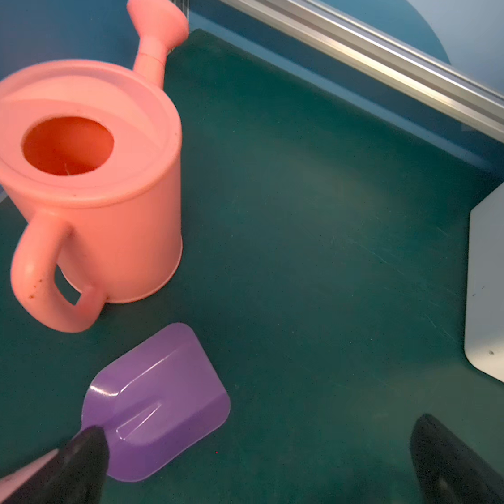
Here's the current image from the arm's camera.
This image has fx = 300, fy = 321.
### Are my finger tips less than 200 mm off from the glossy purple plastic scoop? Return a boolean.
true

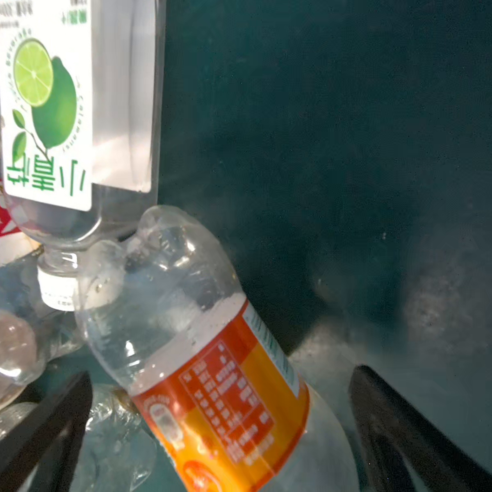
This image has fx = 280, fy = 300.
### Are my finger tips less than 49 mm off from the lime-label bottle at pixel x=48, y=106? Return a boolean.
false

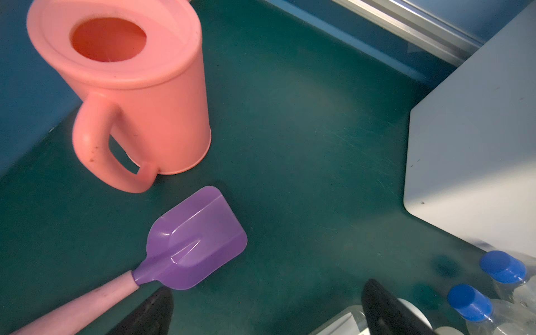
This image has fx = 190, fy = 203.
### Are my finger tips less than 80 mm off from the purple scoop at pixel x=194, y=240? Return a boolean.
false

